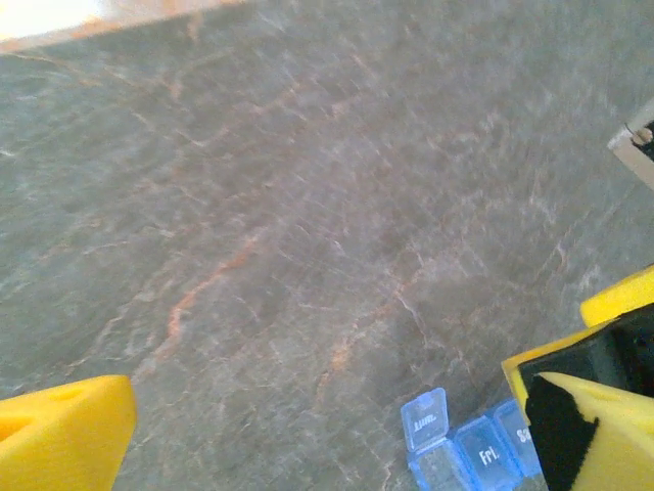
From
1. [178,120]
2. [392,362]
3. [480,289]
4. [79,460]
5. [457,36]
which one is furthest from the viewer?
[457,36]

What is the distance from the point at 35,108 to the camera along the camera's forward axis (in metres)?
0.323

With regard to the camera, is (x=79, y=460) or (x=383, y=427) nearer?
(x=79, y=460)

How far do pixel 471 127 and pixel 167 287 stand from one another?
0.938ft

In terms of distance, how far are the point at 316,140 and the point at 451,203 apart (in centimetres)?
12.2

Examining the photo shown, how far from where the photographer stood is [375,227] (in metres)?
0.310

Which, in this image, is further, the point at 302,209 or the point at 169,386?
the point at 302,209

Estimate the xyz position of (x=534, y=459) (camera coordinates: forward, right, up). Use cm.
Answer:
(23.6, 12.6, -12.7)

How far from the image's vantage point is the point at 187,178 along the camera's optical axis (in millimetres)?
312

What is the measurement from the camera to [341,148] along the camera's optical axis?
335 millimetres

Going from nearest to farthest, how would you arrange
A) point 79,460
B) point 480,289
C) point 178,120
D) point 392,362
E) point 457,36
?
point 79,460 < point 392,362 < point 480,289 < point 178,120 < point 457,36

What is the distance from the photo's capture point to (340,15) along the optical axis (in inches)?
15.49

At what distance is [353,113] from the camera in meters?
0.350

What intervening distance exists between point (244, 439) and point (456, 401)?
0.140 meters

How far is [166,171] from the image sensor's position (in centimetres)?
31.2

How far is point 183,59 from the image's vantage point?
35.5 cm

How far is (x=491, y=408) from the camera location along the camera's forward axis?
267 millimetres

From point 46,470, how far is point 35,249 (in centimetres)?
26.6

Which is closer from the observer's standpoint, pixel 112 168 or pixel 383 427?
pixel 383 427

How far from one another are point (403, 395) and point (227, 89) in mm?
283

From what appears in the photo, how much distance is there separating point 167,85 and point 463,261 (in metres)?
0.286

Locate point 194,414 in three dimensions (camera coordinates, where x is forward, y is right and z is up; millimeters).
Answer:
(251, -80, -105)

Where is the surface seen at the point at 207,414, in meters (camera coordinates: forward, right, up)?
(0.251, -0.072, -0.106)
